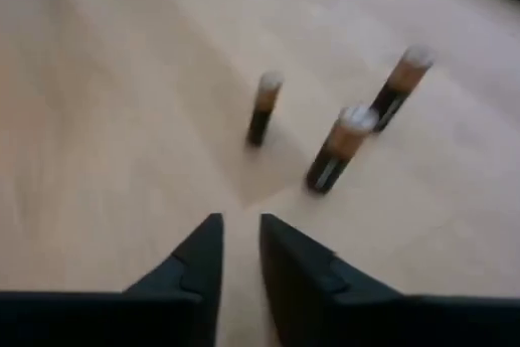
Q: Exchanging the small battery at pixel (x=356, y=122) with the copper-coloured battery at pixel (x=272, y=80), does the small battery at pixel (x=356, y=122) travel toward the image's right or left side?
A: left
B: right
A: A: left
Q: Dragging a cursor across the photo from the right edge to the left edge, which would it pass first, the copper-coloured battery at pixel (x=272, y=80) or the small battery at pixel (x=356, y=122)?
A: the small battery
B: the copper-coloured battery
A: A: the small battery
